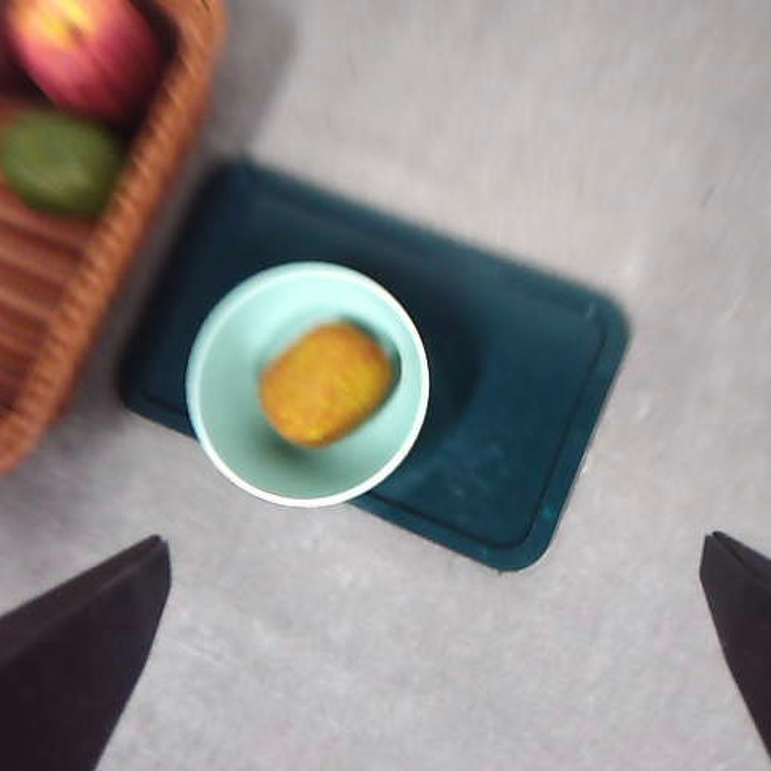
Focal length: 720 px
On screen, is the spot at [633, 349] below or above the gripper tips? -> above
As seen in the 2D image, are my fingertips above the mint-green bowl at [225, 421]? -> no
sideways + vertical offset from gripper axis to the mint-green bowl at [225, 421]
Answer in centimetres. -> 10.9 cm to the left, 8.2 cm down
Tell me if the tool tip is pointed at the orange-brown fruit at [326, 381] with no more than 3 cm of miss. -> no
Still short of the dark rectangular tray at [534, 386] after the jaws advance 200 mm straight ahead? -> yes
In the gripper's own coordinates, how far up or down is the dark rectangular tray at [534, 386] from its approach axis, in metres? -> 0.076 m down
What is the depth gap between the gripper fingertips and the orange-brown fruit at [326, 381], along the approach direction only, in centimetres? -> roughly 24.1 cm
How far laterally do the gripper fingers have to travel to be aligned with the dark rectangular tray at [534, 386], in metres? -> 0.055 m to the right
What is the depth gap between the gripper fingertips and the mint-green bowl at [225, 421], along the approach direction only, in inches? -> roughly 9.4 in
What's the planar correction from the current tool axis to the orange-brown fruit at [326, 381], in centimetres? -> 5.6 cm to the left, 6.1 cm down
